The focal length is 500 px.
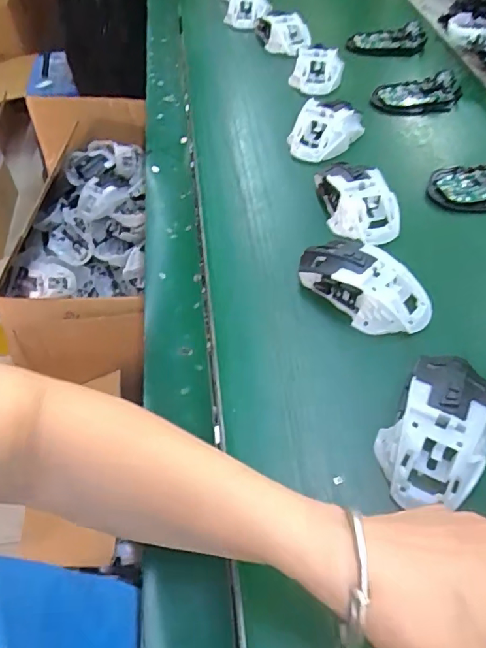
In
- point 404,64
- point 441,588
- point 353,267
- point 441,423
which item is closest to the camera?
point 441,588

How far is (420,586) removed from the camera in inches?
7.99

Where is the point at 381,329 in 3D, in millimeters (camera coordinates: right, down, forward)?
(112, 4, 400)

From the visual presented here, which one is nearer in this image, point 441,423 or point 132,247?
point 441,423

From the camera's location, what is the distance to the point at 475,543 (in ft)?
0.72

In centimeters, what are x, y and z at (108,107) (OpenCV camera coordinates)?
(-26.5, -42.9, 99.4)

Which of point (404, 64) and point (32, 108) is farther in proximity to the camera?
point (32, 108)

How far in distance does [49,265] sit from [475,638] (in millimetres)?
863

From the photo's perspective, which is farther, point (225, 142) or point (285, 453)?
point (225, 142)

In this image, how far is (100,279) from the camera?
973mm

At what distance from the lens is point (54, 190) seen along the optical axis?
3.547 feet

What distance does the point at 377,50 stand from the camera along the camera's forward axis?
709 millimetres

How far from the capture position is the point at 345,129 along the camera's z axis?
0.55 metres

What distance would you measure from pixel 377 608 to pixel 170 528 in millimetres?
117

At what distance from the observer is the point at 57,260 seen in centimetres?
91.5

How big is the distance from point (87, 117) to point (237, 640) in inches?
39.70

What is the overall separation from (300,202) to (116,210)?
1.773 ft

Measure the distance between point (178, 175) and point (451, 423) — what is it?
0.38m

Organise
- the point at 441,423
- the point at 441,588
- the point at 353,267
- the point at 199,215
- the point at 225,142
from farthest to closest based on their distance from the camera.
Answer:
the point at 225,142 → the point at 199,215 → the point at 353,267 → the point at 441,423 → the point at 441,588

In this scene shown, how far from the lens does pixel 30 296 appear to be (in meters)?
0.90

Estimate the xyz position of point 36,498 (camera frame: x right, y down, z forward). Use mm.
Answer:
(-120, 102, 297)

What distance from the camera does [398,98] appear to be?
0.61 m

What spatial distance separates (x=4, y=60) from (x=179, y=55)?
1397 millimetres
